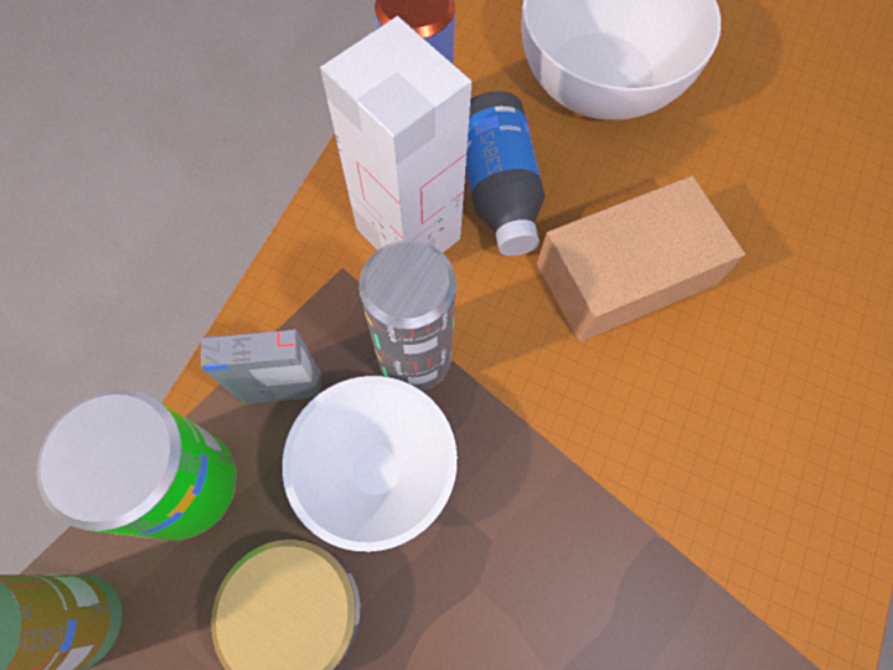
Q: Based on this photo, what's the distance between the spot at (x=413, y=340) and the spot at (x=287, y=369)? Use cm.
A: 9 cm
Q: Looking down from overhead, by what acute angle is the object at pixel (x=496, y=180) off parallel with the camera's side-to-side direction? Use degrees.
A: 81 degrees
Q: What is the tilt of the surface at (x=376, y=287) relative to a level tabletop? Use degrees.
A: 0 degrees
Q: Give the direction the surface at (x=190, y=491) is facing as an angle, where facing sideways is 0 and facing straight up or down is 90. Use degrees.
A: 0 degrees
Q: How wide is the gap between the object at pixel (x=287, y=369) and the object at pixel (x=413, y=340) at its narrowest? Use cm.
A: 4 cm
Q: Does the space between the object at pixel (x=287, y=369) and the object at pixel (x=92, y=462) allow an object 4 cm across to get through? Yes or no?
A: no
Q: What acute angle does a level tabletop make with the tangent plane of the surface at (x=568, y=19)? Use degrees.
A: 49 degrees
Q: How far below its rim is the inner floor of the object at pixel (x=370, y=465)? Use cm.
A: 5 cm
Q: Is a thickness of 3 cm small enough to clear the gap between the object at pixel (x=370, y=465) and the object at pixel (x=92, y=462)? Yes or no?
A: yes
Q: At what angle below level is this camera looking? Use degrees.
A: 69 degrees
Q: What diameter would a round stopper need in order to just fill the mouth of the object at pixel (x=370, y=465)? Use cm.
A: 10 cm
